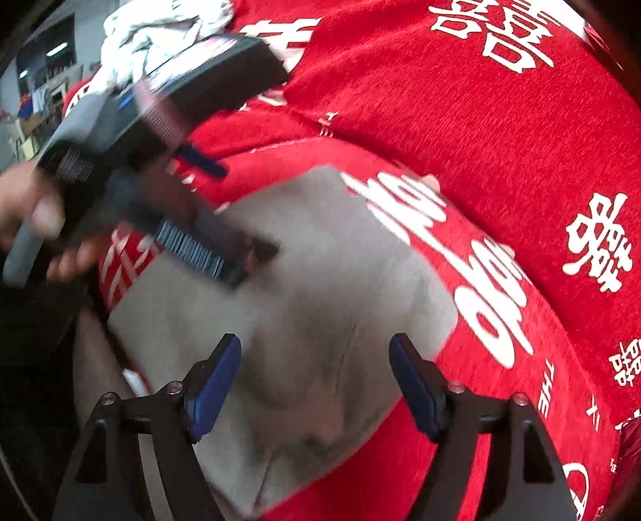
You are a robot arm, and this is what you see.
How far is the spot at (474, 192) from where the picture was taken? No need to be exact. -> Depth: 0.36 m.
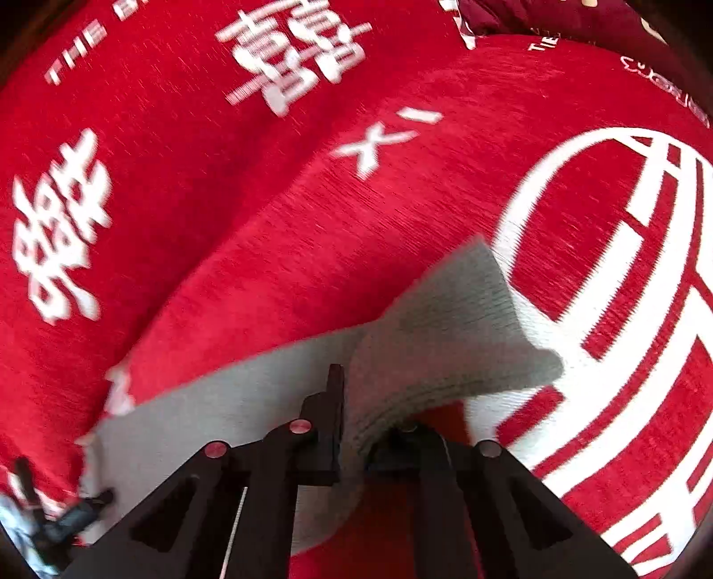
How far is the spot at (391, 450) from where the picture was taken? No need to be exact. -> Depth: 0.08 m.
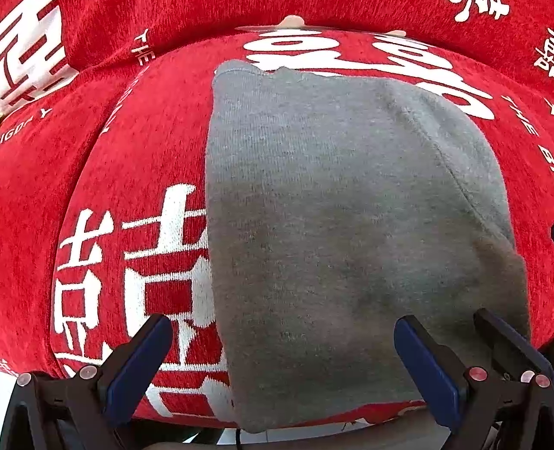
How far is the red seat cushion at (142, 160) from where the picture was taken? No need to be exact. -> Depth: 0.23 m.
